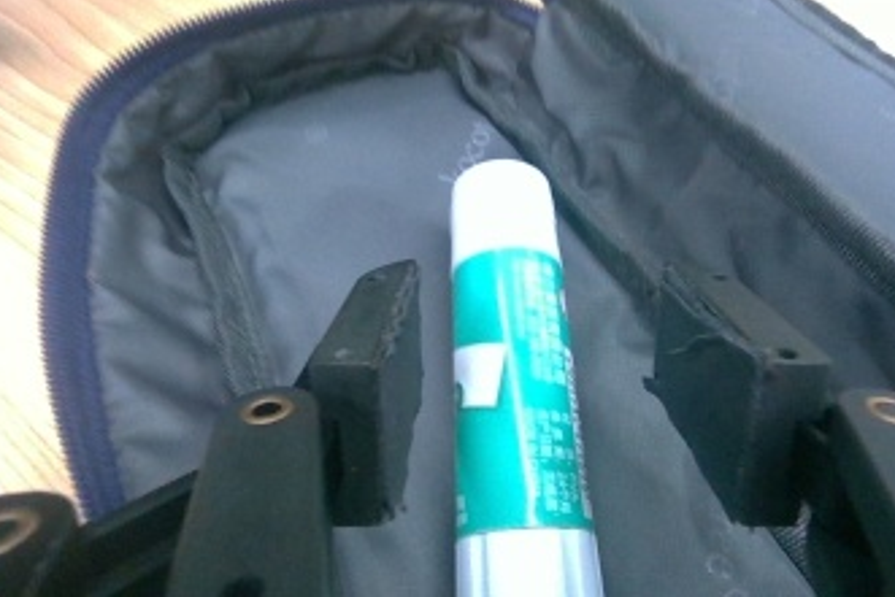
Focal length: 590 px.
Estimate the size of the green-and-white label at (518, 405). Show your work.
Actual size ≈ 5.5 cm
Edges: (511, 249), (524, 524)
Apparent size = √((524 - 511)² + (524 - 249)²) = 275 px
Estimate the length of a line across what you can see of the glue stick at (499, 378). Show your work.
Actual size ≈ 2.3 cm
Edges: (454, 379), (573, 377)
Apparent size = √((573 - 454)² + (379 - 377)²) = 119 px
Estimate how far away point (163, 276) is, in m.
0.137
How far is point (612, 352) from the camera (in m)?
0.138
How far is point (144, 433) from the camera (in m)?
0.108
